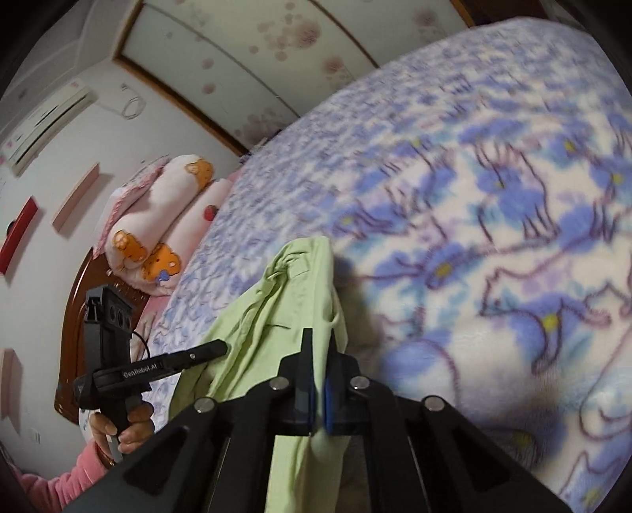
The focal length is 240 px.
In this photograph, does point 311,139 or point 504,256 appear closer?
point 504,256

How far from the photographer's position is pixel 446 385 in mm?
108

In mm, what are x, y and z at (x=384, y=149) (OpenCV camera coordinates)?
(96, -173, 304)

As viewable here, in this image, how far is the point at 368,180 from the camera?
0.930 ft

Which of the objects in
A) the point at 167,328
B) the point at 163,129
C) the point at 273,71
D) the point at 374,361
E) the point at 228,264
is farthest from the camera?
the point at 163,129

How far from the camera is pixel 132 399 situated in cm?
16.0

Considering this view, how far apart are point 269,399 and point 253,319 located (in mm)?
176

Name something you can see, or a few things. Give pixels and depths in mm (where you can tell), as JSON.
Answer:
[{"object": "wooden headboard", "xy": [75, 307]}, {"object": "blanket", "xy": [494, 197], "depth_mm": 151}]

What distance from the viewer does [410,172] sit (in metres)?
0.239

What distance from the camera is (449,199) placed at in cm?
18.4

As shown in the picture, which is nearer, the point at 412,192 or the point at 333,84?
the point at 412,192

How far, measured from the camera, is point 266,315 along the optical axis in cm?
23.2

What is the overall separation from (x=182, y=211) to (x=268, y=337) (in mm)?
928

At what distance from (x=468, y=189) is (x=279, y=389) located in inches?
8.22

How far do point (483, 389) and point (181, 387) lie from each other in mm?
278

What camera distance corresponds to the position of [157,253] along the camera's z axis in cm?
81.2

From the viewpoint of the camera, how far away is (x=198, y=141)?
1.646 meters

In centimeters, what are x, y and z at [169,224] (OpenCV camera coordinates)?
(-60.8, -19.3, 85.2)
